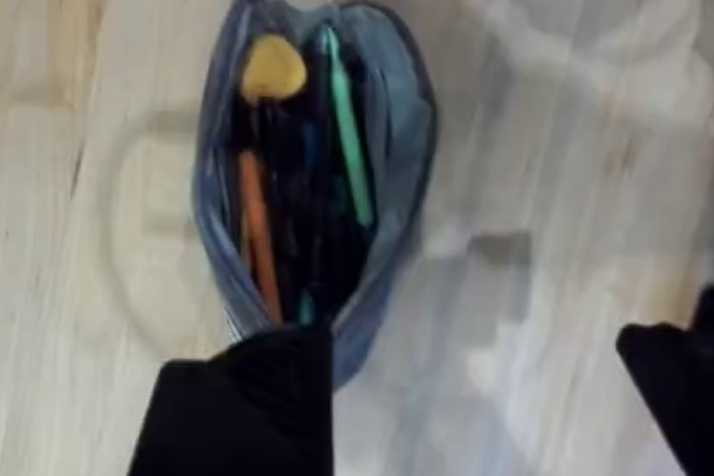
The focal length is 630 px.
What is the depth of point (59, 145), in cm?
37.8
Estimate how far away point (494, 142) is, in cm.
39.4
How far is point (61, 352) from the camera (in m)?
0.39
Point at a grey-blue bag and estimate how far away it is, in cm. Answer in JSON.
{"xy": [390, 128], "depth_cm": 33.7}
